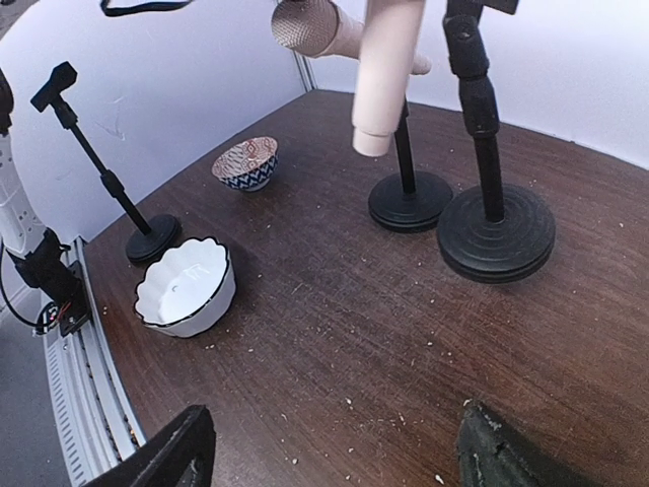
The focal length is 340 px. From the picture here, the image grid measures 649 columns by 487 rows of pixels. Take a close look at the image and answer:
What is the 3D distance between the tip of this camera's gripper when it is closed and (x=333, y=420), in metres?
0.205

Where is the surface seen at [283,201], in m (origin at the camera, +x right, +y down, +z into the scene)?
(-0.070, -0.060, 0.522)

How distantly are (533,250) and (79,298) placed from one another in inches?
24.93

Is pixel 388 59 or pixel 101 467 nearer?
pixel 388 59

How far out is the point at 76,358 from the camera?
1.255 ft

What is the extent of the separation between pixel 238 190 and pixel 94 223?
40.1cm

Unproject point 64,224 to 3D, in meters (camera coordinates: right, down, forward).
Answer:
(-0.602, -0.037, 0.621)

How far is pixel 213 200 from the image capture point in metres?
0.580

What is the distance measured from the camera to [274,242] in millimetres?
456

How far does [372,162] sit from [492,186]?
30.9cm

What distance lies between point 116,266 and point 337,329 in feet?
1.395

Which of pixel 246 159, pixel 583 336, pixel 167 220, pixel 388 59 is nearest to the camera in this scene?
pixel 388 59

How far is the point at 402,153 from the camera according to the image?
1.263 feet

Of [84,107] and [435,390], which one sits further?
[84,107]

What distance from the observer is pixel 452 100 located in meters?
0.622

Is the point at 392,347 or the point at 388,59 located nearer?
the point at 388,59

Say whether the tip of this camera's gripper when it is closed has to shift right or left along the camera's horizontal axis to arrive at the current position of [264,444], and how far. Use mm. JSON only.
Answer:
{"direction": "left", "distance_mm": 60}

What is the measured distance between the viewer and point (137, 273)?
1.616 ft

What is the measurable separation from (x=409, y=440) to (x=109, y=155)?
2.520 feet

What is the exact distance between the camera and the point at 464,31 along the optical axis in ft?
0.544

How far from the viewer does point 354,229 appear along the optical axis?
436 mm

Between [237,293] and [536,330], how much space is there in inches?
13.11

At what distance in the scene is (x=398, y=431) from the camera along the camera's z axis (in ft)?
0.820

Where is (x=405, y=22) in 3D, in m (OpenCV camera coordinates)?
(0.041, -0.119, 0.159)

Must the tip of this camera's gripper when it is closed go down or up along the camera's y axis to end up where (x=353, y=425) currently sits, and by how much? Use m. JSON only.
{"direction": "down", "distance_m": 0.102}

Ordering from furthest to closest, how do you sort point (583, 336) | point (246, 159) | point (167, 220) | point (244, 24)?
point (244, 24) > point (246, 159) > point (167, 220) > point (583, 336)

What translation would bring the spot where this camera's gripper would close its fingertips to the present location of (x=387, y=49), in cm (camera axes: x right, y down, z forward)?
(3.1, -16.2, 7.9)
